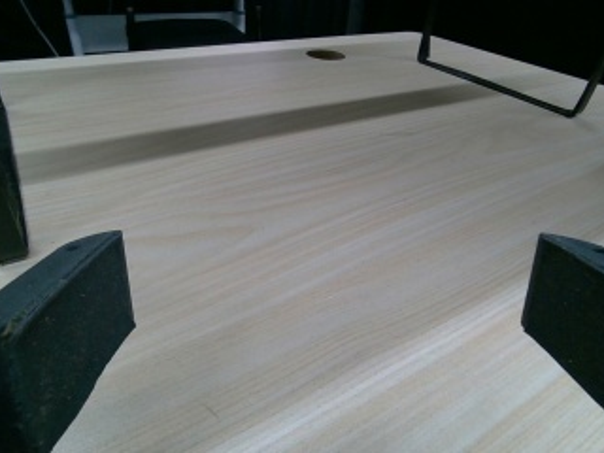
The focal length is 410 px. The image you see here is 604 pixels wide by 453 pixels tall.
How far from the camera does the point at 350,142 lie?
12.11 inches

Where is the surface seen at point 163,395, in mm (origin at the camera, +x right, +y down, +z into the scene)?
(-46, 56, 135)

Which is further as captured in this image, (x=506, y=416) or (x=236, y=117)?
(x=236, y=117)

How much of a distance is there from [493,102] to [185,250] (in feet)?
1.155

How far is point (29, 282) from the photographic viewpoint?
0.068m

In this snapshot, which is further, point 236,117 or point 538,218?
point 236,117

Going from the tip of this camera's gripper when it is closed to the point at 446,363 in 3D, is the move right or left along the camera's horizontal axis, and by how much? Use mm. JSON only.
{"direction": "right", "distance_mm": 49}

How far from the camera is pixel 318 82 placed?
1.377ft

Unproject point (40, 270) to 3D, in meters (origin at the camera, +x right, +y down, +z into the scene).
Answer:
(-0.047, 0.008, 0.072)

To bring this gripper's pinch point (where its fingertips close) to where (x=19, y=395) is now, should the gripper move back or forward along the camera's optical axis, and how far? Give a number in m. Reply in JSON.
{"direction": "back", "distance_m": 0.056}

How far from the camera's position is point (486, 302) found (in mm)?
183

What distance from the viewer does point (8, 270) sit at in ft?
0.565

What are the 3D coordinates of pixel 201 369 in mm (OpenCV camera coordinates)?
(-36, 51, 144)

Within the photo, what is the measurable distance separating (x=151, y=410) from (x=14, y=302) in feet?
0.274

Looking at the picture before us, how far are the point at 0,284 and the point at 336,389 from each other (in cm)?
14.4

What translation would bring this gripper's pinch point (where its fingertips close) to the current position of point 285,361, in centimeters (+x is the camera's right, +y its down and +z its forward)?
(-1.2, 4.2, 3.6)

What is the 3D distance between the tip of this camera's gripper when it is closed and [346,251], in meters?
0.092

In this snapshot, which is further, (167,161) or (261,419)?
(167,161)

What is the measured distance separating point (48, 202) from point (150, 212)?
56mm

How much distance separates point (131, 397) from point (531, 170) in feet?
0.947

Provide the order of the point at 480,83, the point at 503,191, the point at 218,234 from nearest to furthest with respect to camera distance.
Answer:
1. the point at 218,234
2. the point at 503,191
3. the point at 480,83

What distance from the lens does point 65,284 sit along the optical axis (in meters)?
0.068

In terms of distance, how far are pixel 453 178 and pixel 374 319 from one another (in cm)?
14.5

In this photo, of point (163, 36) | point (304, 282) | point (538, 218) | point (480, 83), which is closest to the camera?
point (304, 282)

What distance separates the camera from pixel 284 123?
326 mm

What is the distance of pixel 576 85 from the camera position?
1.588 ft

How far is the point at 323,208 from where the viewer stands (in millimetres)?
233
